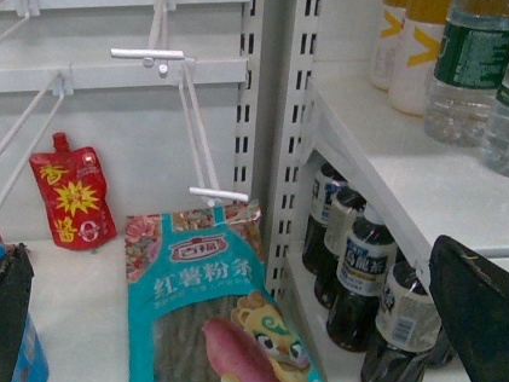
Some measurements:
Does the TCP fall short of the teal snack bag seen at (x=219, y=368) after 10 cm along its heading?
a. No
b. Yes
b.
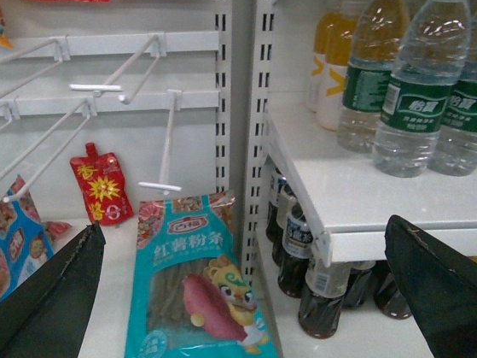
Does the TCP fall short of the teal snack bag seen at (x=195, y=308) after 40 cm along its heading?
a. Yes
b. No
b.
